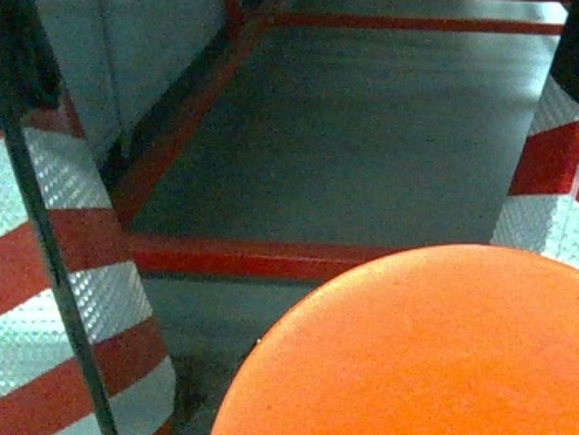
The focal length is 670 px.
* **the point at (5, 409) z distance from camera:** 620 mm
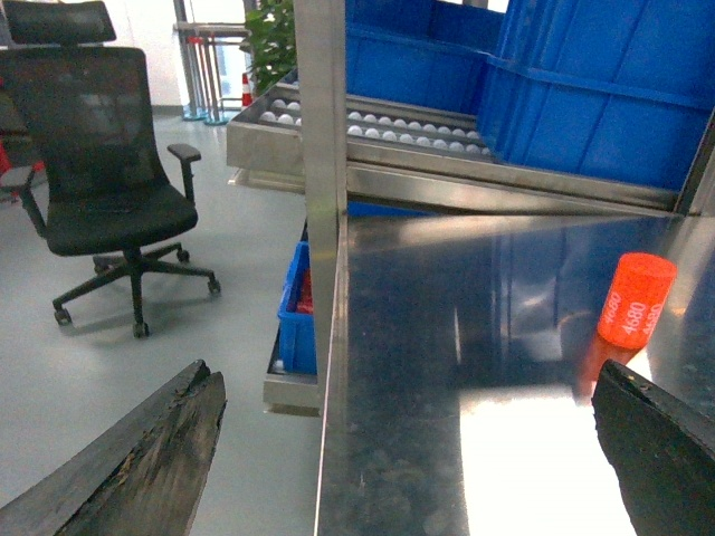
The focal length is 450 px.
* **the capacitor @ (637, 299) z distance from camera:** 412 mm
